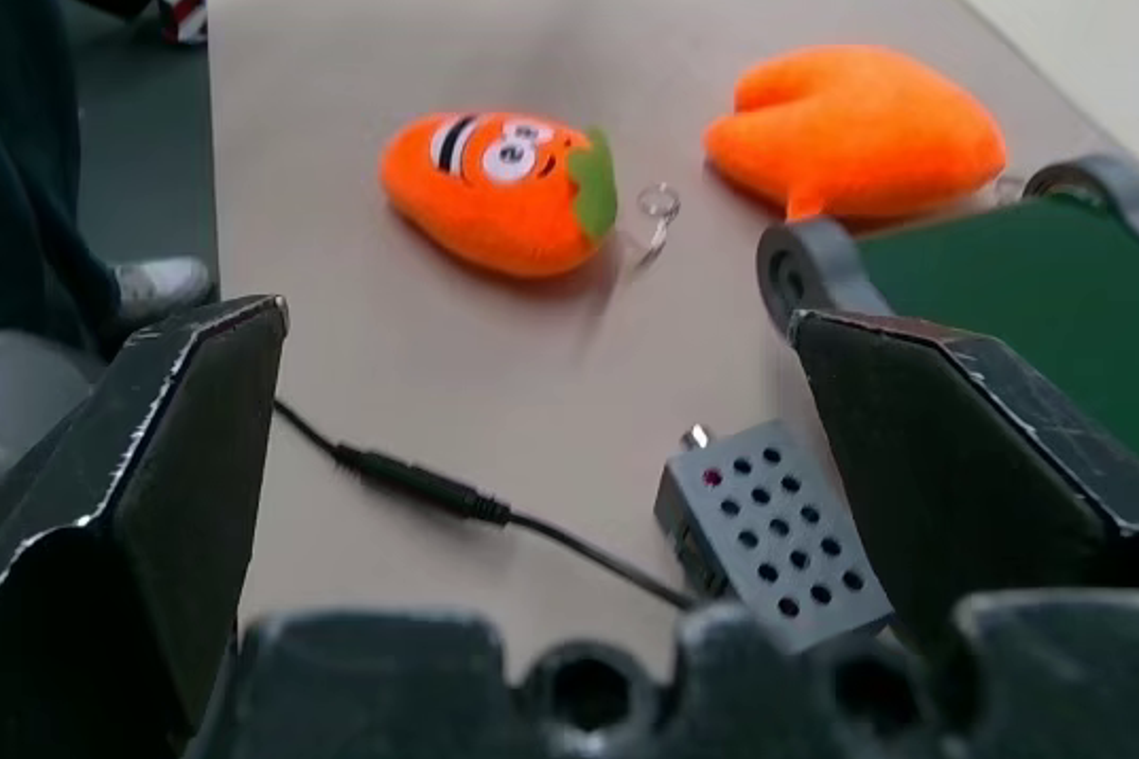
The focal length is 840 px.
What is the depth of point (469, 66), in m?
0.402
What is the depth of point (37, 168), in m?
0.885
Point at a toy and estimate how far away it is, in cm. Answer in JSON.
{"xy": [499, 187], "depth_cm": 29.2}
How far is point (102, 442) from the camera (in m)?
0.063
